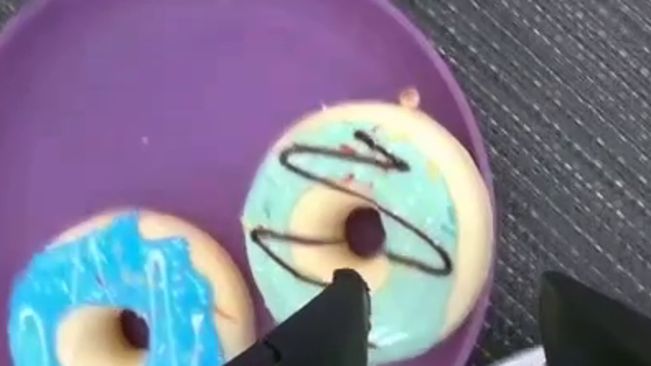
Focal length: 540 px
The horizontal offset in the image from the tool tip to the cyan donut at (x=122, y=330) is 11 cm left.
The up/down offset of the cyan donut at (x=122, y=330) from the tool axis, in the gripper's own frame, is 5 cm down.
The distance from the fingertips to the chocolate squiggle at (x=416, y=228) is 5 cm.
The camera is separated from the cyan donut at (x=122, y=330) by 19 cm.
